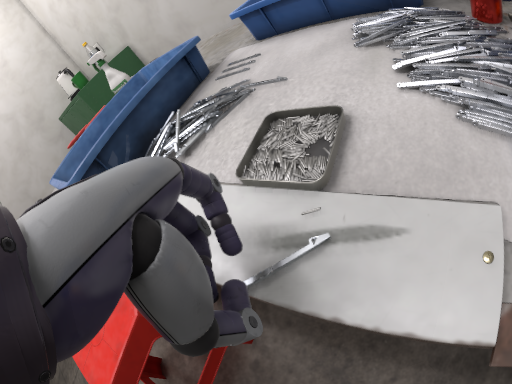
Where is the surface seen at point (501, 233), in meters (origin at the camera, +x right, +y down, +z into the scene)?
(0.165, 0.028, 0.109)

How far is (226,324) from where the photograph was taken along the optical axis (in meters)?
0.11

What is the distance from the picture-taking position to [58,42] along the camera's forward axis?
4.277ft

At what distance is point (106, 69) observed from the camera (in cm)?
79.5

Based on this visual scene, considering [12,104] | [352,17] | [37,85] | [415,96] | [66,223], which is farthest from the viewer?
[37,85]

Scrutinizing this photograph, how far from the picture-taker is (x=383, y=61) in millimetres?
275

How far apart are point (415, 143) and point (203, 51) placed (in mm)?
836

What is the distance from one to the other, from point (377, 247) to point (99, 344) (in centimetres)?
72.5

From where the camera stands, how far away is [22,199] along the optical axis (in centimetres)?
127.4

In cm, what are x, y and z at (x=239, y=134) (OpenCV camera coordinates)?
(-2.2, -7.7, 32.8)

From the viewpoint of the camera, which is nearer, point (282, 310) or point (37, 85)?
point (282, 310)

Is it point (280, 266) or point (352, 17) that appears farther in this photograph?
point (352, 17)

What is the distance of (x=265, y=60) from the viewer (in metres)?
0.45

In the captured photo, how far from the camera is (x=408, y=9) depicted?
30.1cm

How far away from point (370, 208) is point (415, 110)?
0.406 ft

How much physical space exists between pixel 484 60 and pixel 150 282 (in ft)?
1.13

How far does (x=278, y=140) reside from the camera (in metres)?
0.28

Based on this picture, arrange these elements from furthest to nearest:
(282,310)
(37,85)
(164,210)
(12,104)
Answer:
(37,85) → (12,104) → (282,310) → (164,210)

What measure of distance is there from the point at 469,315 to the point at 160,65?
798 mm

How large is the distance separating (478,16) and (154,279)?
1.737 feet

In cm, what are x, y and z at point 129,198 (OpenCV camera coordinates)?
(-4.2, 0.2, 7.6)

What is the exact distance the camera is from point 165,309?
0.253 ft

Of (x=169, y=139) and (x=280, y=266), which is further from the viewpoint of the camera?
(x=169, y=139)
